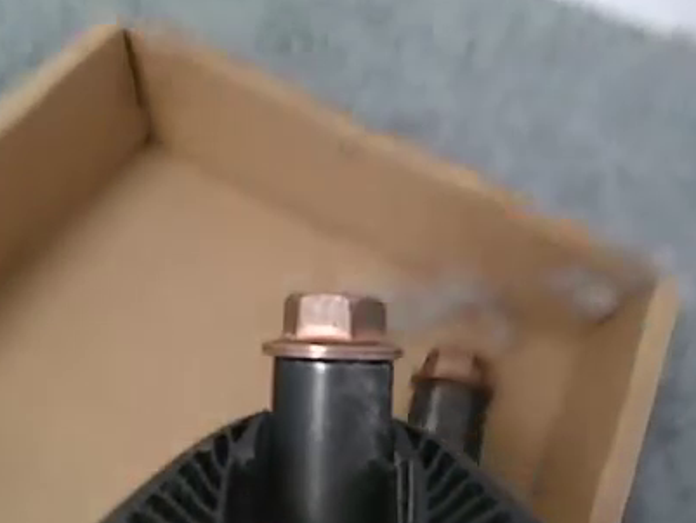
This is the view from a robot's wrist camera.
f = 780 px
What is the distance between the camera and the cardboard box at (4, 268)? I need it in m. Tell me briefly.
About 0.213 m from the camera.
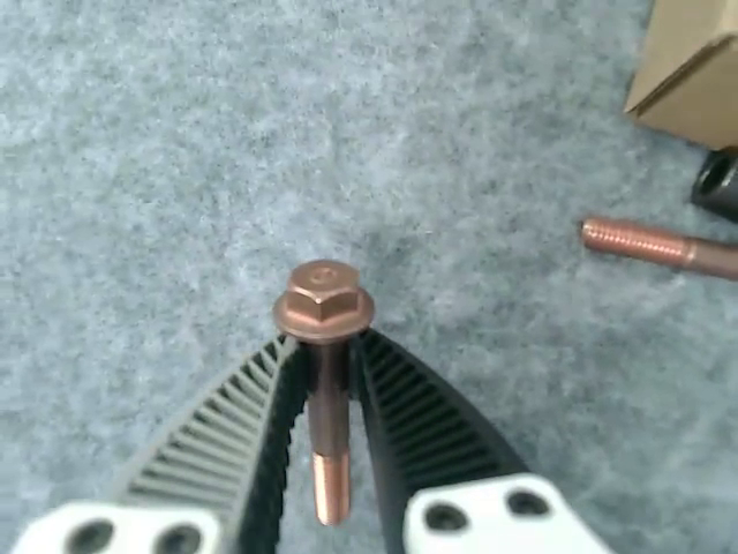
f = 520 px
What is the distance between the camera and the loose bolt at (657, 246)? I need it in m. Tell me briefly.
About 0.162 m from the camera.
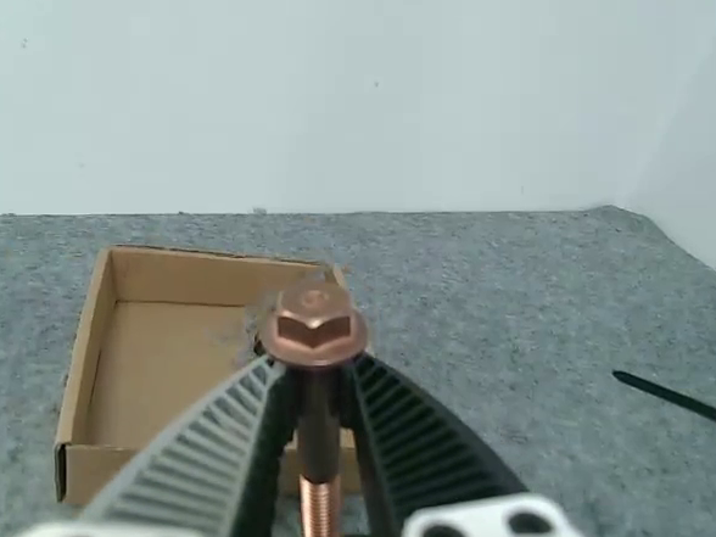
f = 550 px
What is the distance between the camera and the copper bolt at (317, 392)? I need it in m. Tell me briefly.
About 0.122 m from the camera.
